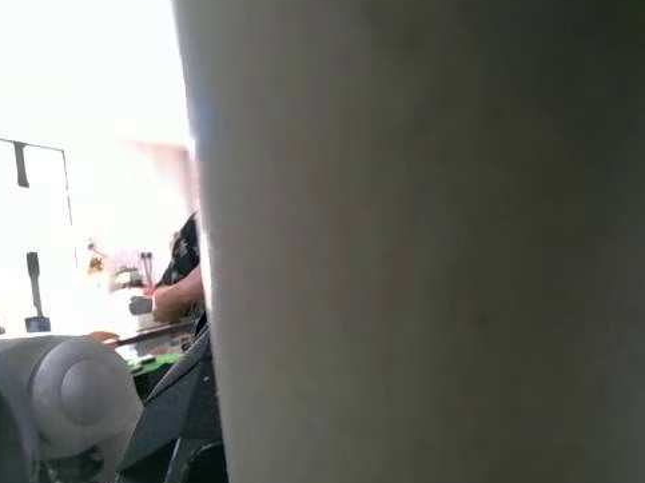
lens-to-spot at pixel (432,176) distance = 4.3 centimetres
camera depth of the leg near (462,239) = 4.4 centimetres
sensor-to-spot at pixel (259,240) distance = 5.0 centimetres
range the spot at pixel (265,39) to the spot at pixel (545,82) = 2.2 centimetres
